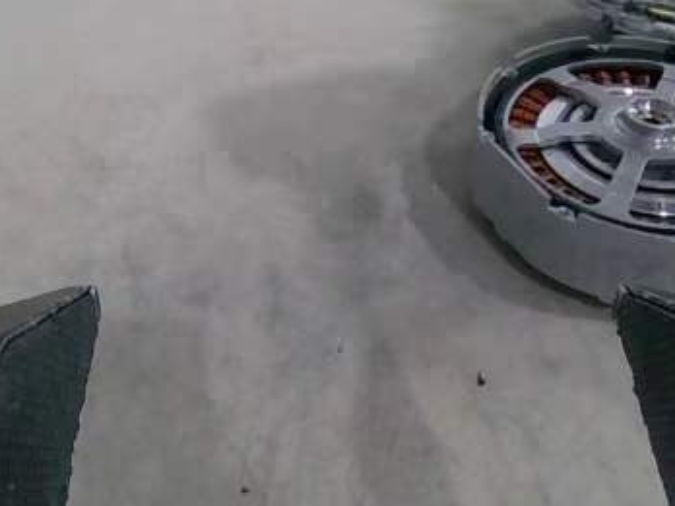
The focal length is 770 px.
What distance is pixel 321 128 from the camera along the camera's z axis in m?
0.257

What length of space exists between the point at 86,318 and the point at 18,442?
2.9 cm

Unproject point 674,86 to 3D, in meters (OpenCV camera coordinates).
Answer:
(0.097, -0.048, 0.227)

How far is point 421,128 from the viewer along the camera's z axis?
255 mm

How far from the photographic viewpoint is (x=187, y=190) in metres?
0.237

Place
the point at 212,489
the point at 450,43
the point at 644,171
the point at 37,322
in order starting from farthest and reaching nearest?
the point at 450,43
the point at 644,171
the point at 212,489
the point at 37,322

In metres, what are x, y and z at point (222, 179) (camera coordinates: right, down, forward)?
(-0.036, -0.023, 0.240)

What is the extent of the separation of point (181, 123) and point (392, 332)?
11.2 cm

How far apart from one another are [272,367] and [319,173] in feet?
0.240

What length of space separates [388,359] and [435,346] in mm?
13

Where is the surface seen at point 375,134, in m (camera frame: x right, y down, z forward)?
(0.012, -0.038, 0.254)

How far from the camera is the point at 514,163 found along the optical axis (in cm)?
19.7

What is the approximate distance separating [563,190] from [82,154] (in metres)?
0.151

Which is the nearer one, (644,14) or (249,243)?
(249,243)

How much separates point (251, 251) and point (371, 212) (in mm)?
38

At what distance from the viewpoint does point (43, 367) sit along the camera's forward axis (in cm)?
8.3

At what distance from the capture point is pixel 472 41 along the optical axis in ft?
0.958

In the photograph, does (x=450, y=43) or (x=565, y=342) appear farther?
(x=450, y=43)

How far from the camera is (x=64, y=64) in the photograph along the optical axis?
0.286m

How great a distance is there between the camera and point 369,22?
1.004 feet

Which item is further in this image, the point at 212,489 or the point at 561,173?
the point at 561,173

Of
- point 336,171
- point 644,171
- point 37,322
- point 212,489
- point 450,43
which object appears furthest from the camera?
point 450,43

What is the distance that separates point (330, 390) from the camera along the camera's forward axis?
0.611ft
